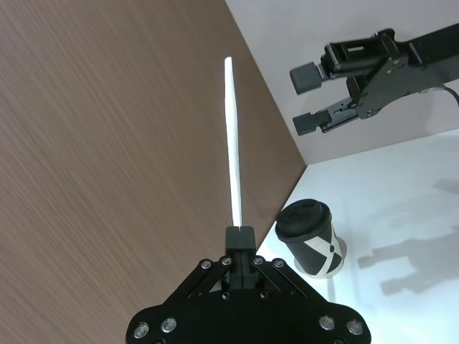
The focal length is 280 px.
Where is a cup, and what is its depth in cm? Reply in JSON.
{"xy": [303, 226], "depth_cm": 40.0}
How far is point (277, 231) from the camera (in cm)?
42.9
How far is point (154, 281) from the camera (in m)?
0.410
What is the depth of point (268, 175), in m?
0.692
